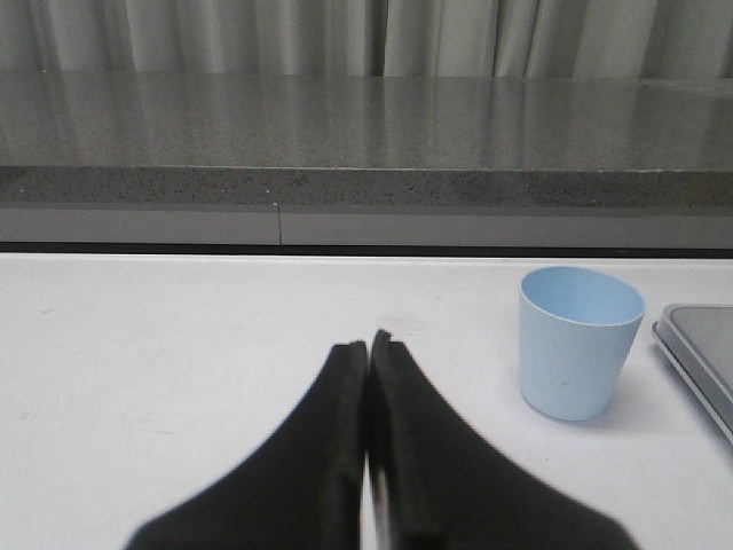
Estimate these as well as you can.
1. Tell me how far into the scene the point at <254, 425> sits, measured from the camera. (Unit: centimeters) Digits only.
36.5
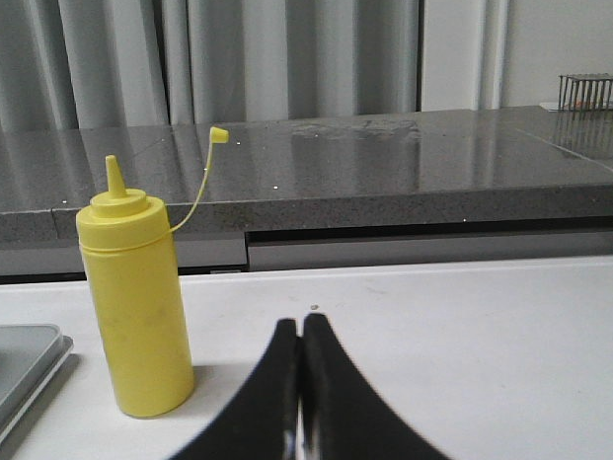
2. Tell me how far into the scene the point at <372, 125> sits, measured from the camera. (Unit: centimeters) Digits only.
99.4
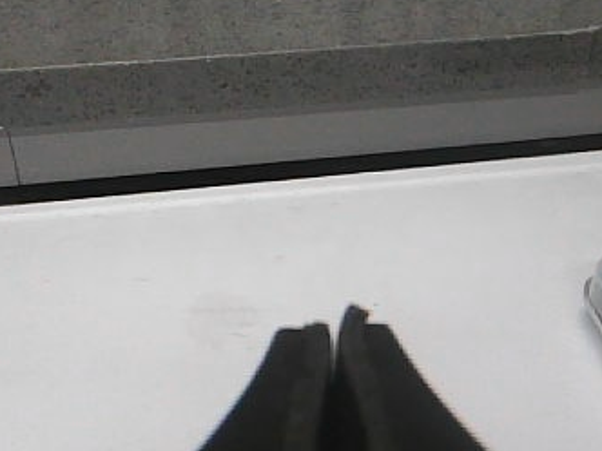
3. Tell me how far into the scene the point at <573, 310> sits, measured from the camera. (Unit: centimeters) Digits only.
48.9
